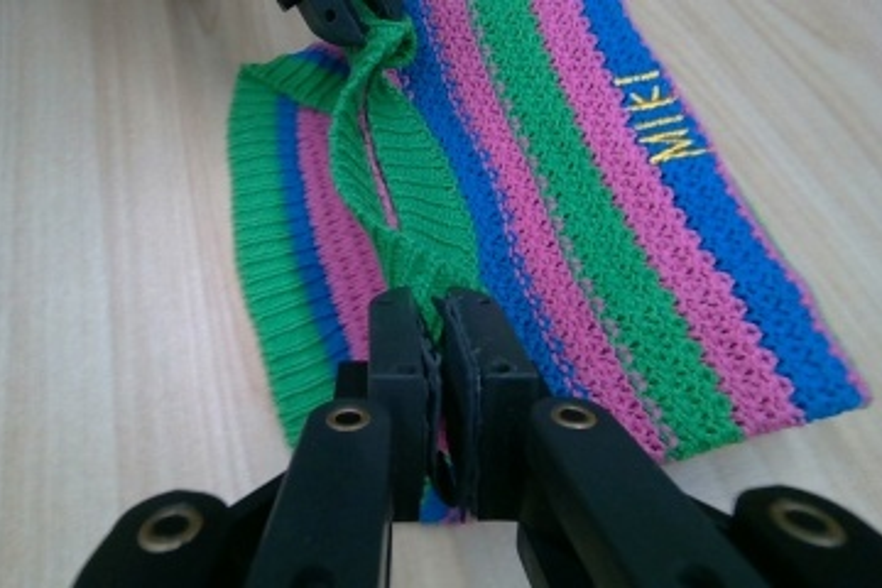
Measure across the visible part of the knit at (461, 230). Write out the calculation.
Physical size ≈ 14.1 cm
Edges: (236, 230), (763, 230)
Size in pixels = 763 − 236 = 527 px
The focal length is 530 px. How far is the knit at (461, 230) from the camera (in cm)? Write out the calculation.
Depth = focal length × physical size ÷ size in pixels = 530 × 14.1 ÷ 527 = 14.2 cm
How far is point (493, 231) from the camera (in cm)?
14.4
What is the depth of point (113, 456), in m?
0.14
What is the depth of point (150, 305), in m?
0.15
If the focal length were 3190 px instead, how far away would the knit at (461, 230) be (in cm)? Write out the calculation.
Depth = focal length × physical size ÷ size in pixels = 3190 × 14.1 ÷ 527 = 85.3 cm
